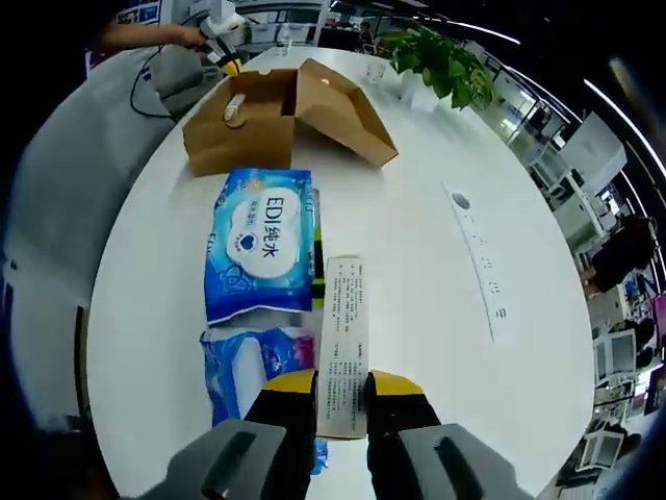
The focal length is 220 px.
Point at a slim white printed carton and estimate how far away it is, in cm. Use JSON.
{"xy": [343, 339], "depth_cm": 11.6}
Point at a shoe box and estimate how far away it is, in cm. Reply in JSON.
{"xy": [224, 141], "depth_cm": 22.2}
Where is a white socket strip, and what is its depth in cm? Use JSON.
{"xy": [479, 259], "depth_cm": 30.0}
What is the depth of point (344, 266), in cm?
14.1
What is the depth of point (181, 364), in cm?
16.1
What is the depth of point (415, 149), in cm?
40.1
